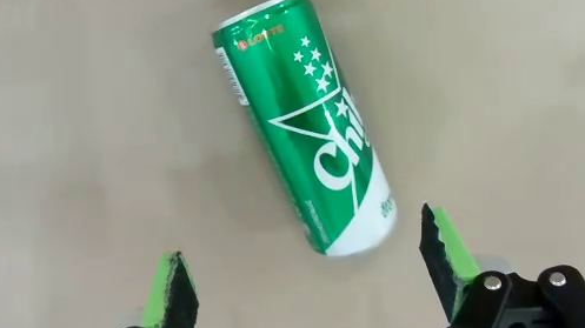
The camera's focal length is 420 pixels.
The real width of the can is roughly 4.6 centimeters.
